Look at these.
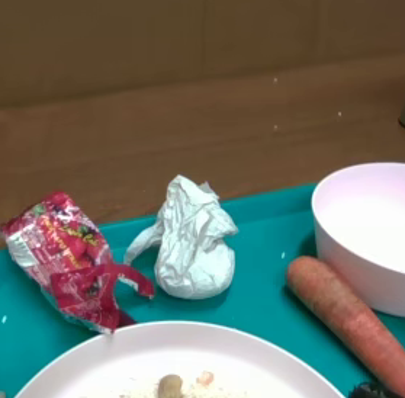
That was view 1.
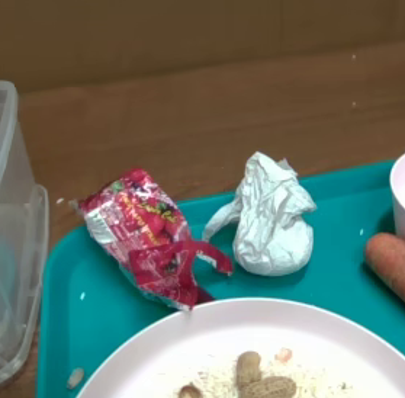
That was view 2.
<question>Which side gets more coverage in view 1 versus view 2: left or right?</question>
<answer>right</answer>
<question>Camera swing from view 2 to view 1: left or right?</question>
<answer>right</answer>
